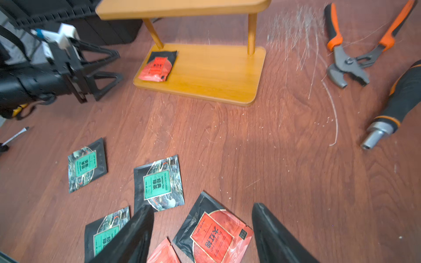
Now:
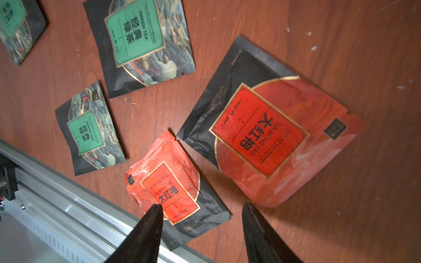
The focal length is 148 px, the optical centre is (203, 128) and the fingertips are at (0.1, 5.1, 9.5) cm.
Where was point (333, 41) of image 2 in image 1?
[235, 196]
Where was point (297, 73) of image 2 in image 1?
[225, 208]
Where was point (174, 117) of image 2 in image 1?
[171, 229]
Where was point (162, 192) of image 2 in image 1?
out of view
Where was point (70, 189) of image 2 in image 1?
out of view
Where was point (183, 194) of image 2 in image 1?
out of view
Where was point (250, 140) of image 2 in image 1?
[209, 242]
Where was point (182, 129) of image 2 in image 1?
[175, 237]
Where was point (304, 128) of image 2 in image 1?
[231, 234]
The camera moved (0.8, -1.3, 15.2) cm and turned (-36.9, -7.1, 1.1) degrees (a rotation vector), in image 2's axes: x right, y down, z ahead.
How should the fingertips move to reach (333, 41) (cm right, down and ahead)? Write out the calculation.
Same point in image 1: (235, 196)
Lens distortion: small
Corrected for the turn = (235, 196) rotated by (36.9, 7.1, -1.1) degrees = (253, 96)
Disparity in x = 253 − 333 = -80 px
Pixels from centre = 253 − 203 = 50 px
Depth = (focal length × move right − pixels from centre × move ahead) / disparity = (148 × 0.8 − 50 × 15.2) / (-80) = (118.4 − 760) / (-80) = -641.6 / (-80) = 8.0 cm
Right of the camera ≈ 7.1 cm
Down from the camera ≈ -4.4 cm
From the fingertips = (right, down, depth) − fingertips = (7.1, -4.4, 8.0) − (0.1, 5.1, 9.5) = (7.0, -9.5, -1.5) cm
Between the fingers? no
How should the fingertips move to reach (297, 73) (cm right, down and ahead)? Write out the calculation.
Same point in image 1: (225, 208)
Lens distortion: small
Corrected for the turn = (225, 208) rotated by (36.9, 7.1, -1.1) degrees = (242, 106)
Disparity in x = 242 − 297 = -55 px
Pixels from centre = 242 − 203 = 39 px
Depth = (focal length × move right − pixels from centre × move ahead) / disparity = (148 × 0.8 − 39 × 15.2) / (-55) = (118.4 − 592.8) / (-55) = -474.4 / (-55) = 8.6 cm
Right of the camera ≈ 5.5 cm
Down from the camera ≈ -3.0 cm
From the fingertips = (right, down, depth) − fingertips = (5.5, -3.0, 8.6) − (0.1, 5.1, 9.5) = (5.4, -8.1, -0.9) cm
Between the fingers? no
